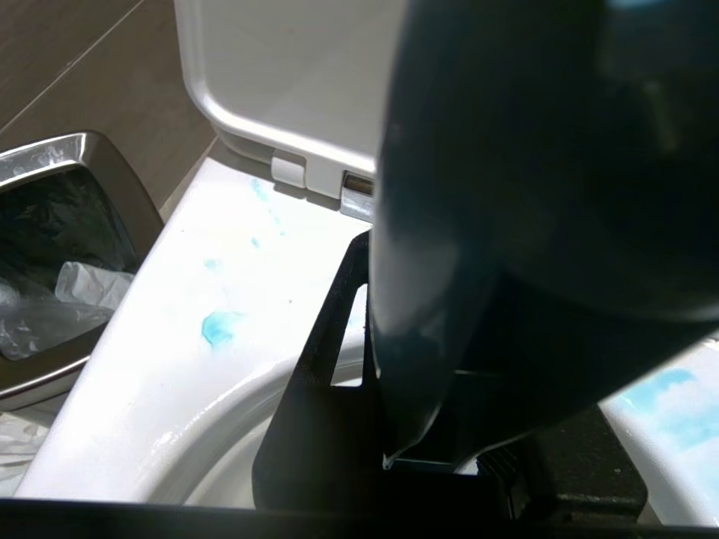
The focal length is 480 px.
How far does the camera sit from the point at (344, 155)?
a. 451 millimeters b. 848 millimeters c. 239 millimeters
c
Based on this photo, what's the distance between the point at (78, 311) and the point at (344, 155)?
a. 81 millimeters b. 169 millimeters c. 353 millimeters
c
Which lies at the greater depth: the point at (78, 311) or the point at (619, 461)?
a. the point at (78, 311) b. the point at (619, 461)
a
In this image, is the point at (99, 34) over 1000 millimeters away from the camera?
a. No b. Yes
a
